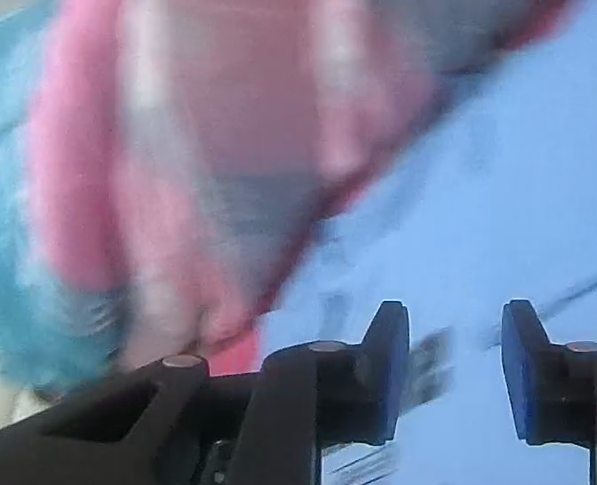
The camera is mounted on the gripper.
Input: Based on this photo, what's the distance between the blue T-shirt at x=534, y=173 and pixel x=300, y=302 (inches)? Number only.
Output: 12
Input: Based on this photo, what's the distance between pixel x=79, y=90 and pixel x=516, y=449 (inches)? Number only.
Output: 22
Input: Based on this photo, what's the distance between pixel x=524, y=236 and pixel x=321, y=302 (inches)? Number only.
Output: 10
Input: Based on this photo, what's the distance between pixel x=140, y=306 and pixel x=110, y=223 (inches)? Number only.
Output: 5
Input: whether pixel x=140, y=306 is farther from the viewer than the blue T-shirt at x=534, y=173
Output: Yes.
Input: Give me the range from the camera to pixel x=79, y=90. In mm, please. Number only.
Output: 648
